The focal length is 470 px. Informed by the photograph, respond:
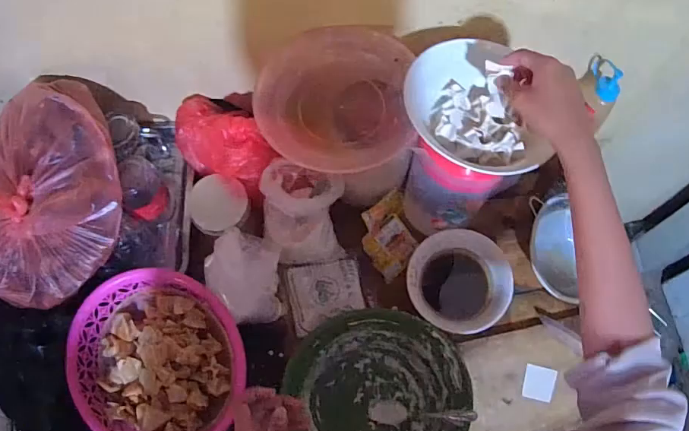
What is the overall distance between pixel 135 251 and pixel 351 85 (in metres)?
0.421

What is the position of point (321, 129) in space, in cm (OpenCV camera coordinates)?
(-3.0, -10.8, 58.6)

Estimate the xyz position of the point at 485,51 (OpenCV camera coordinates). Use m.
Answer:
(0.173, -0.201, 0.535)

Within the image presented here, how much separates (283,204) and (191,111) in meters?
0.223

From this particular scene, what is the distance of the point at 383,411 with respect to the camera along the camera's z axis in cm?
62.5

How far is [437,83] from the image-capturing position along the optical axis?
551 millimetres

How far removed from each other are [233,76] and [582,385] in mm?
632

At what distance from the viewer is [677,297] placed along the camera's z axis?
1388 mm

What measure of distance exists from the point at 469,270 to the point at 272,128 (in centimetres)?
58.3

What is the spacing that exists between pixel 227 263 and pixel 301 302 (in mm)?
126

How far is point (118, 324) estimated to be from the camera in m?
0.607

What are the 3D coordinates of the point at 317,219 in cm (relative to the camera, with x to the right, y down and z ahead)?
(-3.7, 0.5, 65.1)

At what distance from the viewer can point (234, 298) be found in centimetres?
59.0

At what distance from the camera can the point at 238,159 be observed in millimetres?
601

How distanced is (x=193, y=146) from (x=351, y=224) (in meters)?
0.261

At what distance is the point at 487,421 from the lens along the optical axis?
0.614m

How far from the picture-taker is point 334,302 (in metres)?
0.638

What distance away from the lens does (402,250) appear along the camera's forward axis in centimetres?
72.7
